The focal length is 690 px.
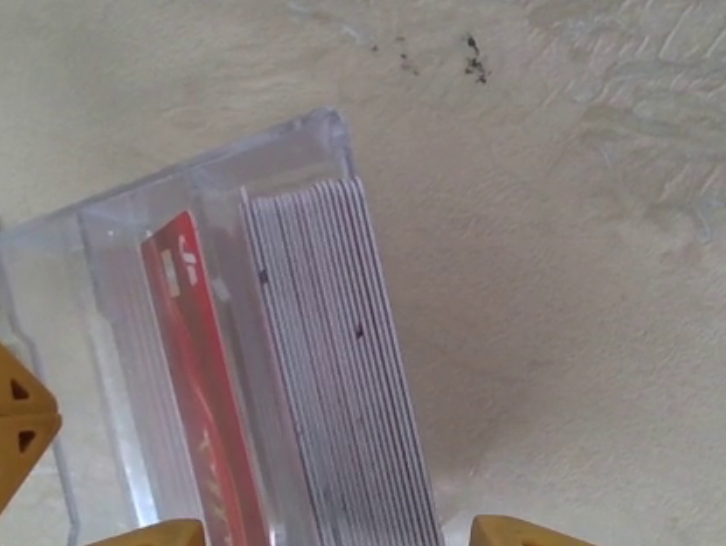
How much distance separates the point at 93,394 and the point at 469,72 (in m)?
0.15

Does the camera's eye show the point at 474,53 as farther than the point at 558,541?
Yes

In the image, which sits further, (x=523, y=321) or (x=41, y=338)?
(x=41, y=338)

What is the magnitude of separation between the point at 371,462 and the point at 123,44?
6.04 inches

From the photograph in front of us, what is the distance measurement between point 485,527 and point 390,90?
0.393ft

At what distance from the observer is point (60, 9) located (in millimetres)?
205

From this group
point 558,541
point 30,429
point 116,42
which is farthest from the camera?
point 116,42

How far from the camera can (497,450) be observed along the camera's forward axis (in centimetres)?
17.5

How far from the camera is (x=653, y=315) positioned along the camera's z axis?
161mm

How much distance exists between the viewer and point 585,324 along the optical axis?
16.6 centimetres

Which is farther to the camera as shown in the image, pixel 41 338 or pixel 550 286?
pixel 41 338

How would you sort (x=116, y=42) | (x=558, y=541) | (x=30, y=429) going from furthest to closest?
(x=116, y=42) > (x=30, y=429) > (x=558, y=541)

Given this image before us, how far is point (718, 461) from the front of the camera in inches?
6.28

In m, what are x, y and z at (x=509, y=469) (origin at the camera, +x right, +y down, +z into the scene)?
(0.037, 0.050, 0.174)

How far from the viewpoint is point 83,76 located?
205 mm

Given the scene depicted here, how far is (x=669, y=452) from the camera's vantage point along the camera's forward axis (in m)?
0.16

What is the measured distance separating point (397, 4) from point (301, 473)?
0.12m

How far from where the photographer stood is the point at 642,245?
0.16 meters

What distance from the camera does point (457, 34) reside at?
170 mm

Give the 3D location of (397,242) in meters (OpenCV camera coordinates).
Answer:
(0.009, -0.008, 0.179)

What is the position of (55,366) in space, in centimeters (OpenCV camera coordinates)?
(-9.9, 3.0, 21.6)

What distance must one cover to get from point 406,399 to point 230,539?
0.08 m

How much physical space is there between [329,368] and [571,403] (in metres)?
0.09
